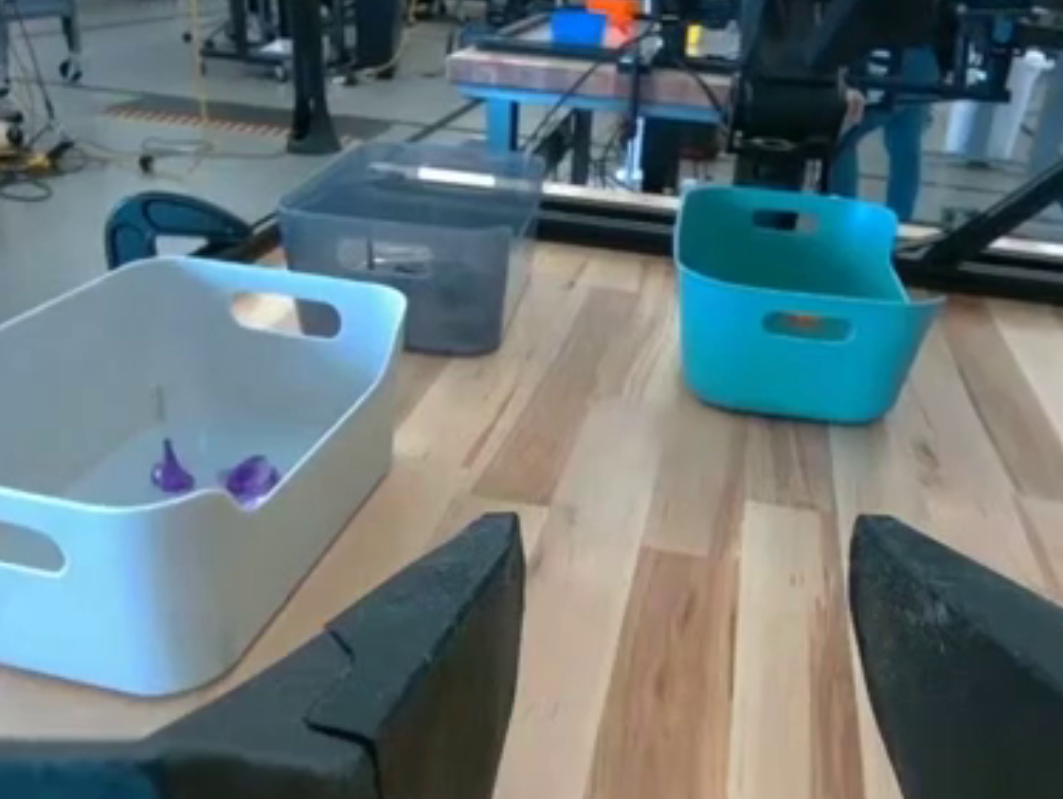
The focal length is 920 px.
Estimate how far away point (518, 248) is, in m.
0.565
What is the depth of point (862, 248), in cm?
64.2
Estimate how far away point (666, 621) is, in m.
0.363
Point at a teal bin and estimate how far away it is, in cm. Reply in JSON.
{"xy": [805, 322], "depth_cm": 49.1}
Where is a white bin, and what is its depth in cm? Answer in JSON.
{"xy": [83, 578], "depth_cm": 28.0}
